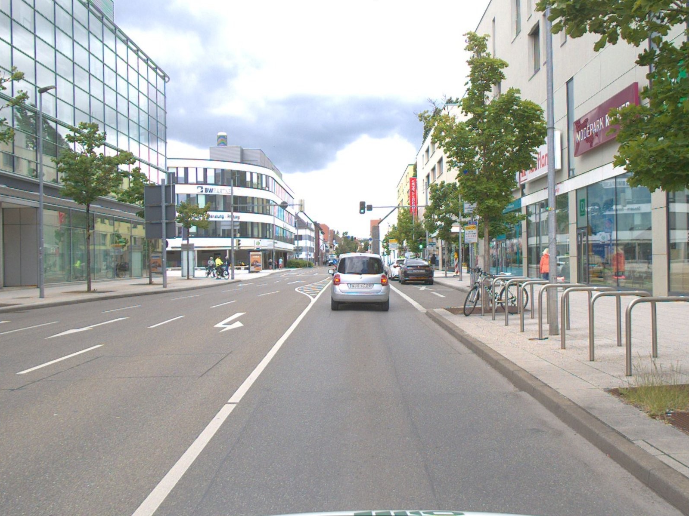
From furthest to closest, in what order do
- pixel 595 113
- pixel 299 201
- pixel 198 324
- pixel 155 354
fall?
pixel 299 201 > pixel 595 113 > pixel 198 324 > pixel 155 354

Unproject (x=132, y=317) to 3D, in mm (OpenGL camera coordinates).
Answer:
(-5891, -1579, -19601)

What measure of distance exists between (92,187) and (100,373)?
81.9 ft

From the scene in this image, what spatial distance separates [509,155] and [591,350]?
344 inches

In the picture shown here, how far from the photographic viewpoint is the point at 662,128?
670 centimetres

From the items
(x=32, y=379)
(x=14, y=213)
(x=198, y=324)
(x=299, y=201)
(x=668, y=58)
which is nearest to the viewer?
(x=668, y=58)

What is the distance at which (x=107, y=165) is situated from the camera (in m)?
32.7

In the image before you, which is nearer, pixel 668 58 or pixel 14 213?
pixel 668 58

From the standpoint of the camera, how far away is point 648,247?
20.2 metres

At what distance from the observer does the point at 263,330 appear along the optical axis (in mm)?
14290

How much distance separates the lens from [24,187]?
34951 mm

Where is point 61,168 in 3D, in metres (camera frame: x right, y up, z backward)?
(-12.94, 3.92, -32.41)

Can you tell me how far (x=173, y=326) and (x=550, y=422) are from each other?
37.1 feet

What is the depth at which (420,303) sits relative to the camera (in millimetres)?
22367

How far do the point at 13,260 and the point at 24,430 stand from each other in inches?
1301

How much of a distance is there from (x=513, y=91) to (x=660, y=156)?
10817mm

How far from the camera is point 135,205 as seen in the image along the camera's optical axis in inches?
1667

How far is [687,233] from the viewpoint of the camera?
18.6 meters

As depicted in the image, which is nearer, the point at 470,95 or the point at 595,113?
the point at 470,95

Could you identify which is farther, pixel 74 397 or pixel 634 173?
pixel 74 397

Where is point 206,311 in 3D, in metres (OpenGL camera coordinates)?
(-3.98, -1.49, -20.29)

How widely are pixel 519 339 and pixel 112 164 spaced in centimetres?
2561

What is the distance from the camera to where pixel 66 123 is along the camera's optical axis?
38.9 metres
